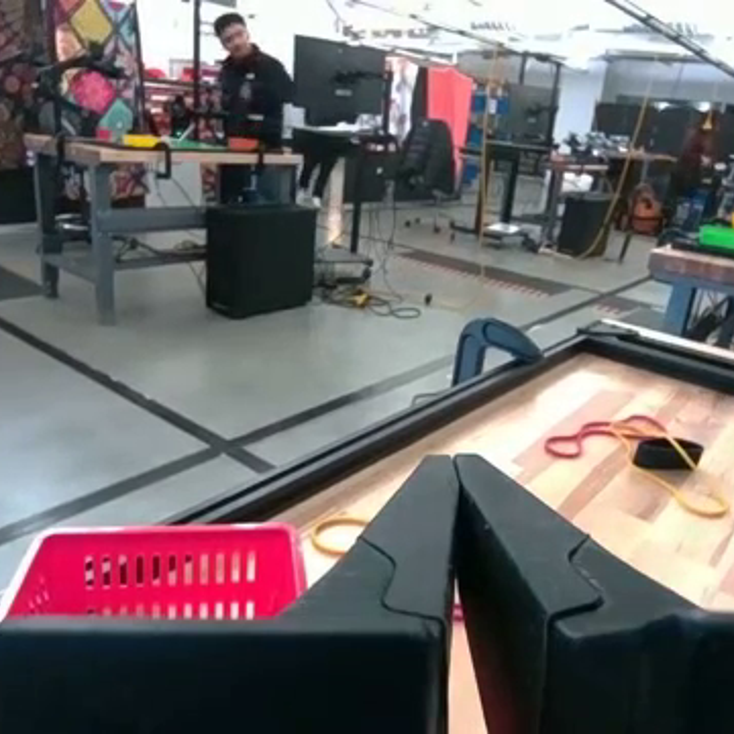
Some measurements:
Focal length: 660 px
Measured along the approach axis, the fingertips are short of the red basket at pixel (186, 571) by 148 millimeters.
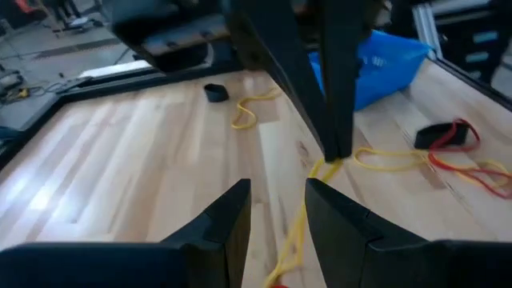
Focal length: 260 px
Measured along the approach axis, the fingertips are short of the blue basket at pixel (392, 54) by 354 millimeters.
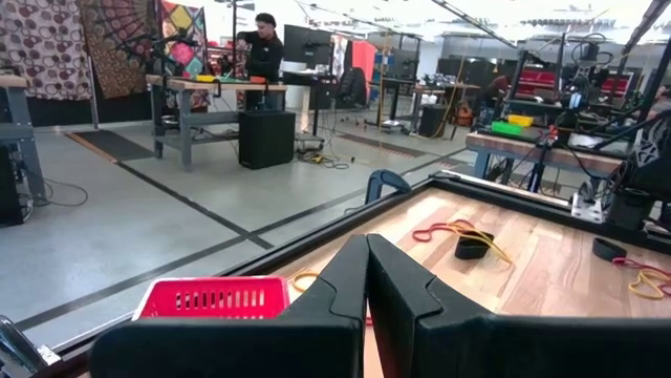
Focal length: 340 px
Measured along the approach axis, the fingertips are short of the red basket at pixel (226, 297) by 148 millimeters.
